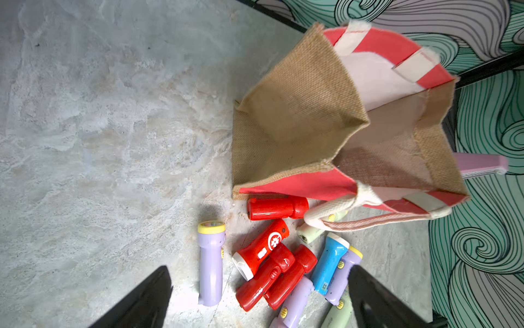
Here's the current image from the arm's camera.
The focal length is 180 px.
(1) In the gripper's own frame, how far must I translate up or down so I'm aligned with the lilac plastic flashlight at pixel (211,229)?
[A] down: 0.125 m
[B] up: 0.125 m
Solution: A
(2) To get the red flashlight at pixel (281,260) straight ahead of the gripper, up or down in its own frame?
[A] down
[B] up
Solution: A
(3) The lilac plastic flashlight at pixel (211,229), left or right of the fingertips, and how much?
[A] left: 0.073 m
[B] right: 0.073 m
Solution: A
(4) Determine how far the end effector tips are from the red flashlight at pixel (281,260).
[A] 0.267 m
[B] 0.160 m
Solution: A
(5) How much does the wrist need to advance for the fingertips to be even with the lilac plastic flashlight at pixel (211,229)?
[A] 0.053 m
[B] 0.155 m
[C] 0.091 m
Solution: B
